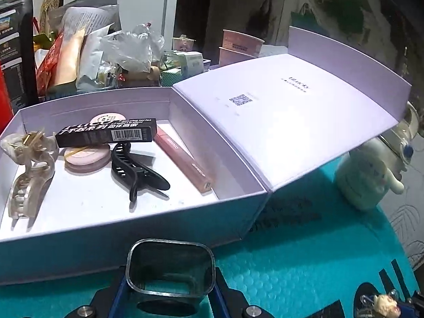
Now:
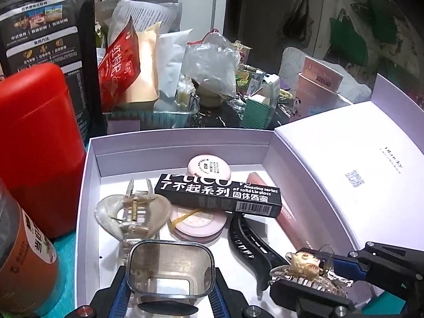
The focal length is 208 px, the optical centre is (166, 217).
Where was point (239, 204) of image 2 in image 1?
[113, 133]
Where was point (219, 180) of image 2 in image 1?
[103, 122]
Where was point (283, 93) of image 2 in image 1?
hidden
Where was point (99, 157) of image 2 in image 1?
[25, 124]
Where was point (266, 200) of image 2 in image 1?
[136, 125]
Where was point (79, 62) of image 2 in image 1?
[19, 58]
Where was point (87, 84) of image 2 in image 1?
[25, 74]
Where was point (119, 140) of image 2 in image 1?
[40, 108]
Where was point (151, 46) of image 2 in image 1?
[80, 41]
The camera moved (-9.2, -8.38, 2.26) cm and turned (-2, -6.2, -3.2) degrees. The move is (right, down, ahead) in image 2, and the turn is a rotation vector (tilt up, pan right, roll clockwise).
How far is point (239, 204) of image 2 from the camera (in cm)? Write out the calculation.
Same point in image 1: (113, 133)
Lens distortion: too large to triangulate
Depth ≈ 17.6 cm
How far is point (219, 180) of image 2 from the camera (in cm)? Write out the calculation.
Same point in image 1: (103, 122)
Lens distortion: too large to triangulate
Depth ≈ 18.9 cm
